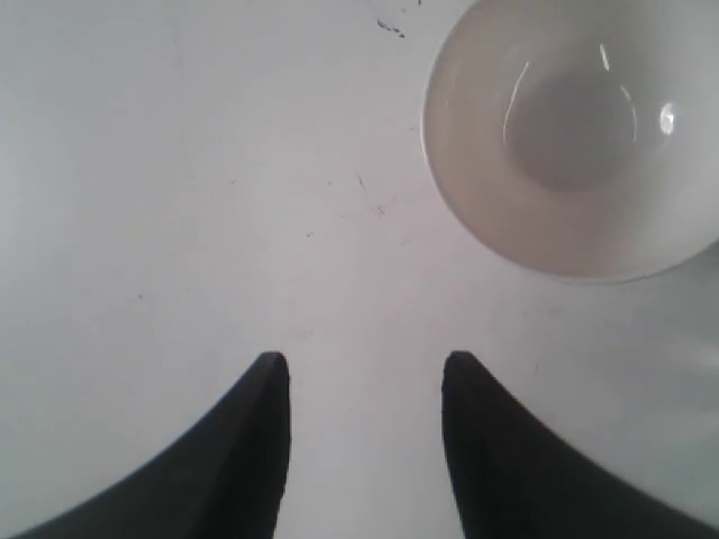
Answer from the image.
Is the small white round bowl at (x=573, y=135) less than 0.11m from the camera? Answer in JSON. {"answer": false}
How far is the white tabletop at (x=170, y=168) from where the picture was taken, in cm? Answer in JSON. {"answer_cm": 27.2}
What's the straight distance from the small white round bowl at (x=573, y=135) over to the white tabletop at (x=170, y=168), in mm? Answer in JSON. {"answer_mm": 186}
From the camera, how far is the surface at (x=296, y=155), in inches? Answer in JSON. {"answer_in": 10.2}
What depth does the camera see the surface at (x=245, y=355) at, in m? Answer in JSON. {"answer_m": 0.267}
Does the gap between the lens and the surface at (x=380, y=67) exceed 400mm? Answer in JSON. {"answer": false}
